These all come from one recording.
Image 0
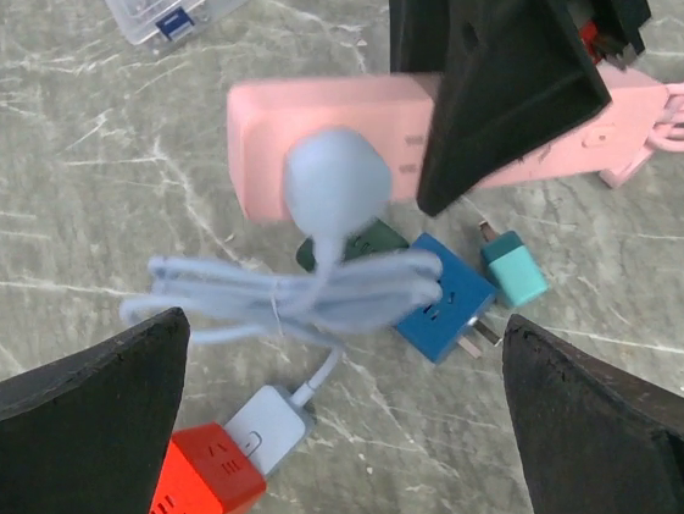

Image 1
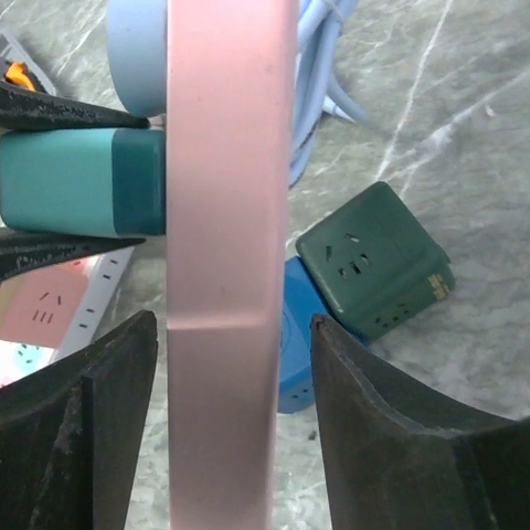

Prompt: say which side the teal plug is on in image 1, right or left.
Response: Left.

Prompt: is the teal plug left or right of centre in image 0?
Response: Right.

